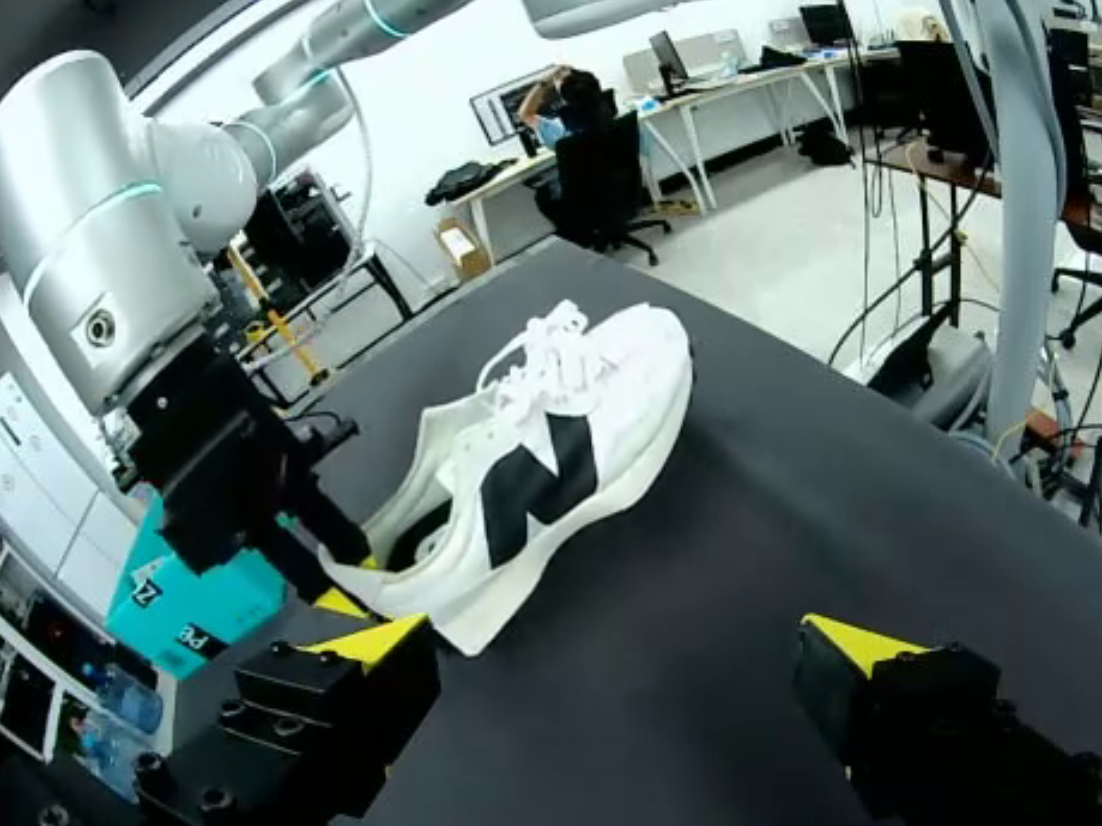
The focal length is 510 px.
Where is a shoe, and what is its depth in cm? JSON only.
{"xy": [556, 444], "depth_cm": 30.6}
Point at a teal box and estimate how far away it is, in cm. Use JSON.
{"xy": [221, 611], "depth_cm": 47.3}
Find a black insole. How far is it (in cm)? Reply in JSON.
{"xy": [408, 542], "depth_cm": 32.0}
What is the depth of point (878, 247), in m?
2.021
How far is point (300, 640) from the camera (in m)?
0.464
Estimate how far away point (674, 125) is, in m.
3.078
